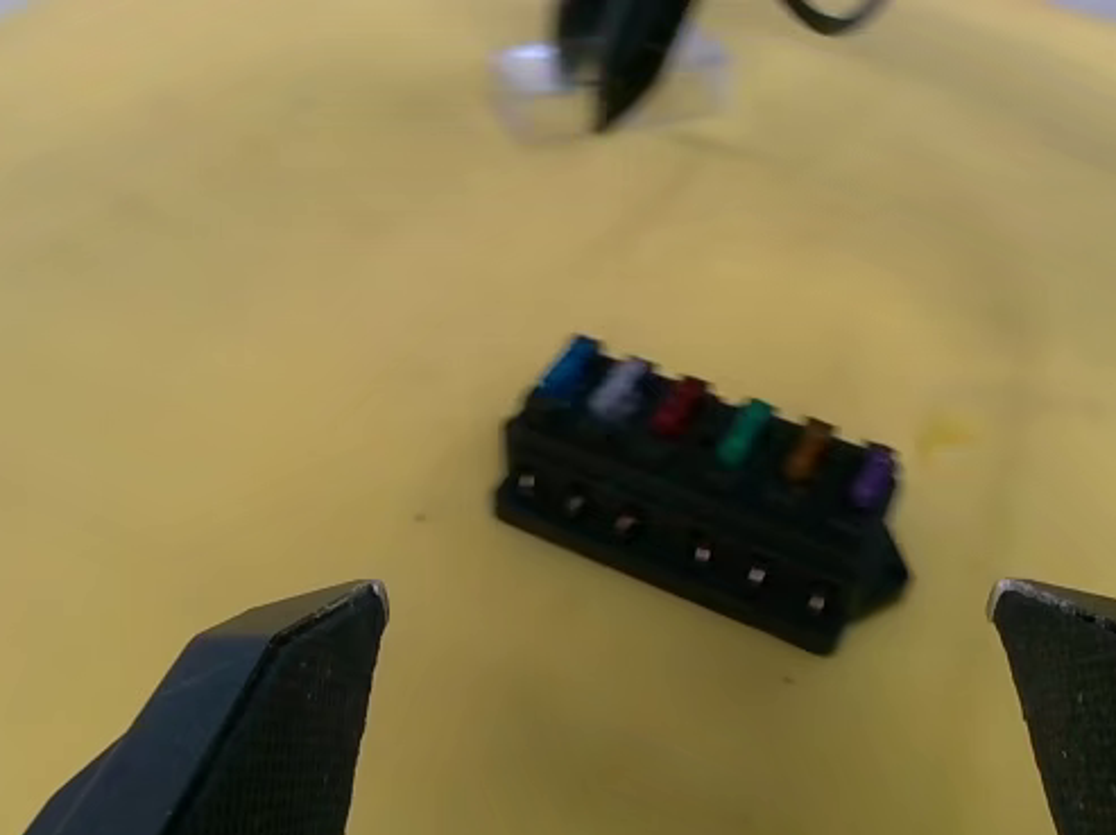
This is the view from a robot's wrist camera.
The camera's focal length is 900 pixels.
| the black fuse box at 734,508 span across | 49 mm |
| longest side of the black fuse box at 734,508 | 107 mm |
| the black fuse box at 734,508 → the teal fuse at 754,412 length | 26 mm |
